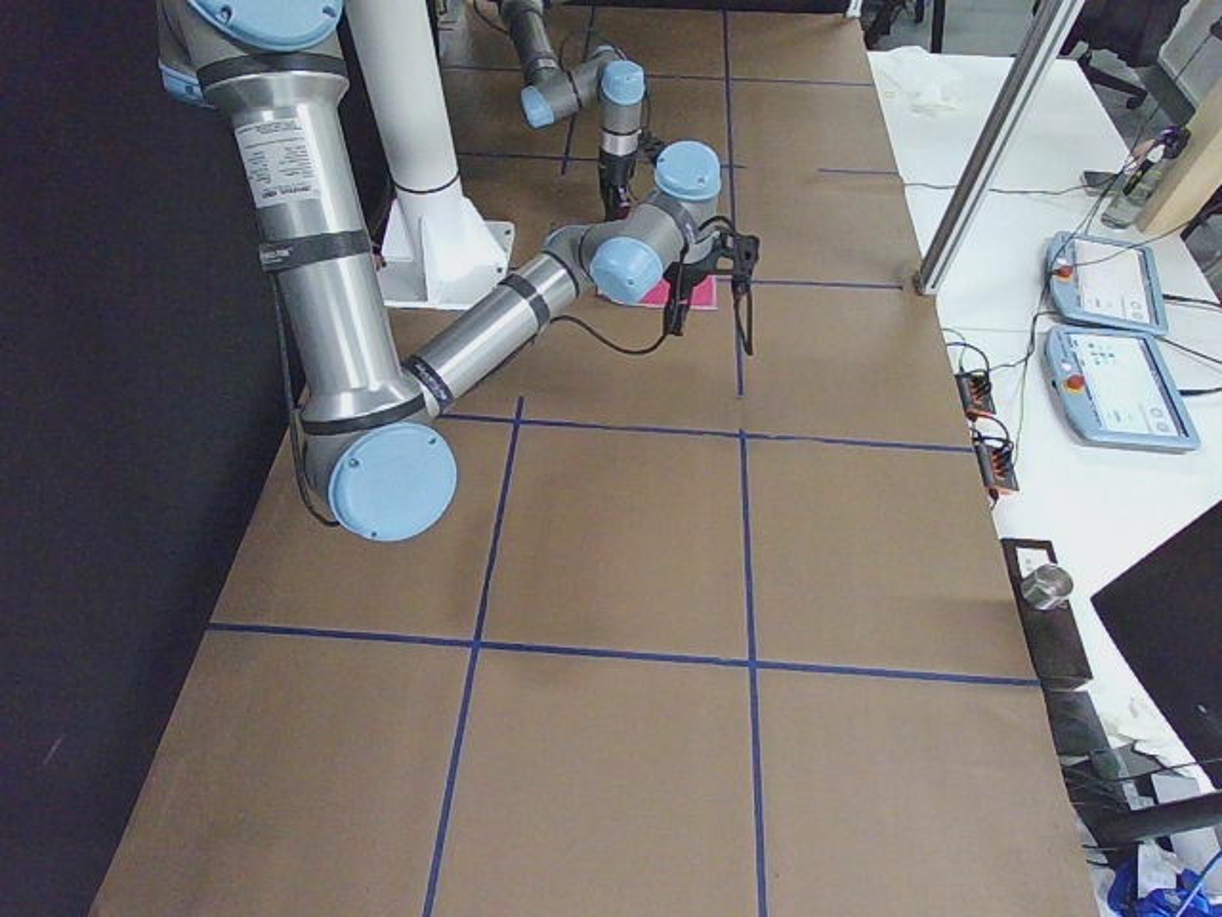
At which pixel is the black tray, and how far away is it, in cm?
(1053, 644), 106.1 cm
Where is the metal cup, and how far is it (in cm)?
(1049, 585), 109.6 cm
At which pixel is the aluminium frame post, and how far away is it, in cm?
(1045, 35), 102.4 cm
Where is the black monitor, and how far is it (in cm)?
(1163, 618), 89.0 cm
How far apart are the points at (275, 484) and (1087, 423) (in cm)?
148.2
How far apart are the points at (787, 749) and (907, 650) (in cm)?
23.7
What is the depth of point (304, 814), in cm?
89.9
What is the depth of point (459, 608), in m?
1.055
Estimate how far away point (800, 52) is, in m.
2.032
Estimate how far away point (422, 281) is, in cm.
143.4
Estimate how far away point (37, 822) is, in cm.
86.3
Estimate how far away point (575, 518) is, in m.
1.142
